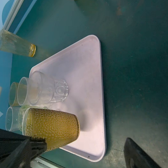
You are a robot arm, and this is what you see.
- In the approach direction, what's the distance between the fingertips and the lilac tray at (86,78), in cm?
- 19.1 cm
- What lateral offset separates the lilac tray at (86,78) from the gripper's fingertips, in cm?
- 3.3 cm right
